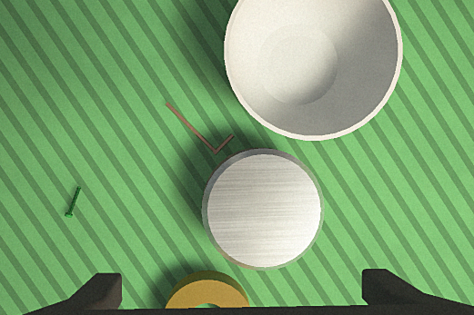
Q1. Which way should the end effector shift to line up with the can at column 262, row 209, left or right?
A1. To bring the tool in line with the can at column 262, row 209, nudge it right.

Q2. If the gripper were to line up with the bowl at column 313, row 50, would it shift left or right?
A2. For alignment with the bowl at column 313, row 50, the direction of travel is right.

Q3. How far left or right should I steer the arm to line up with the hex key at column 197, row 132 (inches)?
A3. Seen from the wrist camera, the hex key at column 197, row 132 is offset from the fingertips by 0.9 inches to the left.

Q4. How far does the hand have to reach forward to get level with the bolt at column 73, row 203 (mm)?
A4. The forward offset of the bolt at column 73, row 203 from the gripper's fingertips along the gripper's axis is 144 millimetres.

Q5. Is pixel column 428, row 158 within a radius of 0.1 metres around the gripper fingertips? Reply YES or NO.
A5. NO

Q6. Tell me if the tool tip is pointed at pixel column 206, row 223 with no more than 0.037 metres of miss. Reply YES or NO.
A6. YES

